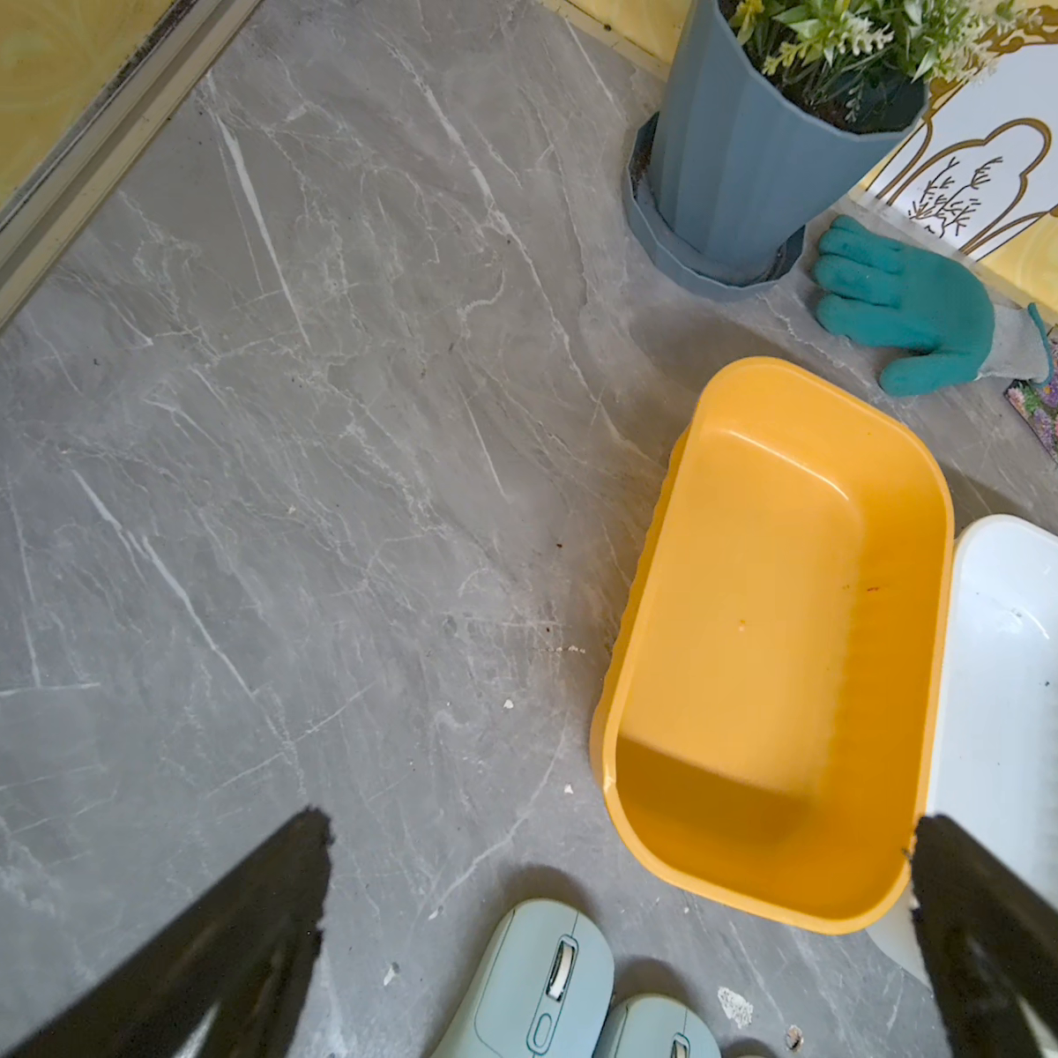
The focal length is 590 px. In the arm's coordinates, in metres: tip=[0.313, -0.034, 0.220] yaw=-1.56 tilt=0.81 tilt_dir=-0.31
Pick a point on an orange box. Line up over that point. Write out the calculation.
Orange box: at (777, 640)
Going straight down, the gripper lands at: (473, 752)
Gap right in the image ~ 0.171 m
Gap up in the image ~ 0.055 m
Image right, in the arm's axes = (cos(yaw), sin(yaw)) = (cos(-1.56), sin(-1.56)) = (0.011, -1.000)
Image up, in the arm's axes = (-sin(yaw), cos(yaw)) = (1.000, 0.011)
Move = gap right * image right + gap up * image up = 0.171 * (0.011, -1.000) + 0.055 * (1.000, 0.011) = (0.057, -0.170) m
New position = tip + move = (0.313, -0.034) + (0.057, -0.170) = (0.370, -0.204) m
Length of the move = sqrt(0.057**2 + (-0.170)**2) = 0.179 m
Lined up before the move (within 0.02 m)? 0.179 >= 0.02, so no
